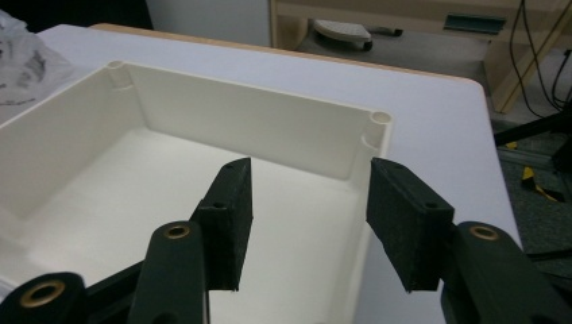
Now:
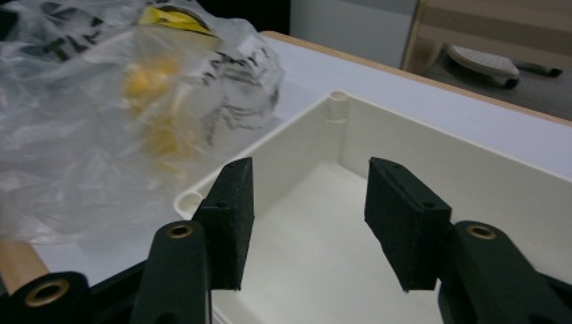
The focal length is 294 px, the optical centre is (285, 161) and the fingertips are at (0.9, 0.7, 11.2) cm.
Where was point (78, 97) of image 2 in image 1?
out of view
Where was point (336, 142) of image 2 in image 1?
[135, 108]
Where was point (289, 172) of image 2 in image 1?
[83, 143]
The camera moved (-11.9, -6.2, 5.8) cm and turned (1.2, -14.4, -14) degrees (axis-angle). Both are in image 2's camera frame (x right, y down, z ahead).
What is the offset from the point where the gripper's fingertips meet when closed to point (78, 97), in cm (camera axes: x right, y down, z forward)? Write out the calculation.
In image 1: out of view, so can't triangulate
Estimated depth ≈ 22.1 cm
Right of the camera ≈ -15.7 cm
Down from the camera ≈ -4.9 cm
From the fingertips = (right, down, depth) − fingertips = (-15.7, -4.9, 22.1) − (0.9, 0.7, 11.2) = (-16.6, -5.6, 10.9) cm
Between the fingers? no
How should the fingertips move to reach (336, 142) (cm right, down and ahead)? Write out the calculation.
In image 1: (135, 108)
Lens distortion: small
With the camera's turn undone = (135, 108) rotated by (-1.2, 14.4, 14) degrees = (233, 95)
Disparity in x = 233 − 336 = -103 px
Pixels from centre = 233 − 285 = -52 px
Depth = (focal length × move right − pixels from centre × move ahead) / disparity = (294 × (-11.9) − (-52) × 5.8) / (-103) = (-3498.6 − (-301.6)) / (-103) = -3197 / (-103) = 31.0 cm
Right of the camera = (x − centre x) × depth / focal length = (336 − 285) × 31.0 / 294 = 5.4 cm
Down from the camera = (y − centre y) × depth / focal length = (142 − 161) × 31.0 / 294 = -2.0 cm
From the fingertips = (right, down, depth) − fingertips = (5.4, -2.0, 31.0) − (0.9, 0.7, 11.2) = (4.5, -2.7, 19.8) cm
Between the fingers? no
